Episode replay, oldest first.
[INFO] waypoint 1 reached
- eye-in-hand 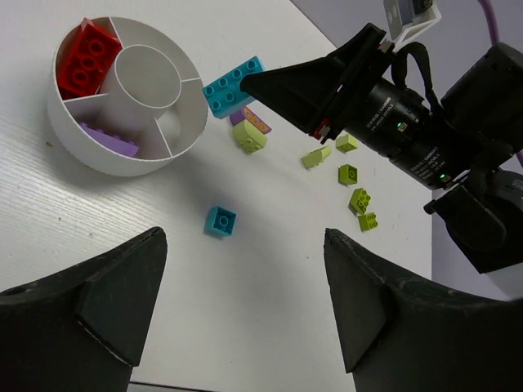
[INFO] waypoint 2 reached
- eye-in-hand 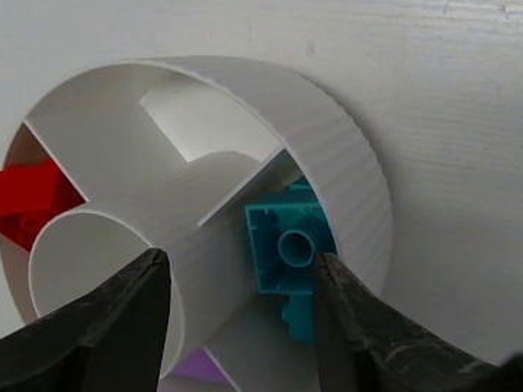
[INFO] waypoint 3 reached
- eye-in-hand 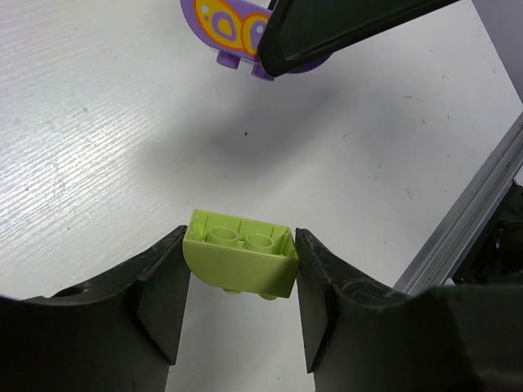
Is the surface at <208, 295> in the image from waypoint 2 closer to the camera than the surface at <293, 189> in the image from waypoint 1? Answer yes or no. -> Yes
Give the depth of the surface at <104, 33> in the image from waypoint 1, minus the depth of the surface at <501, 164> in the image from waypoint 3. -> -166 millimetres
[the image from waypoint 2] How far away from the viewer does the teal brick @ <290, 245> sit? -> 194 millimetres
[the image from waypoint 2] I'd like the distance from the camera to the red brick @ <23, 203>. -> 204 millimetres
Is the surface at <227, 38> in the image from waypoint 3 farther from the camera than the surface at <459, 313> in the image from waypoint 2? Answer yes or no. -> No
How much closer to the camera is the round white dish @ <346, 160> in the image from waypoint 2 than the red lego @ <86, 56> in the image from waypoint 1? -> 94 millimetres
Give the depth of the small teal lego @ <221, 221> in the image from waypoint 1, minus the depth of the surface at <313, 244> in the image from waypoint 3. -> 325 millimetres
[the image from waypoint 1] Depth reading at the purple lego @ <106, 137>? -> 312 millimetres
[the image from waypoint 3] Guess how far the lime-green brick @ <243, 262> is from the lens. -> 126 millimetres
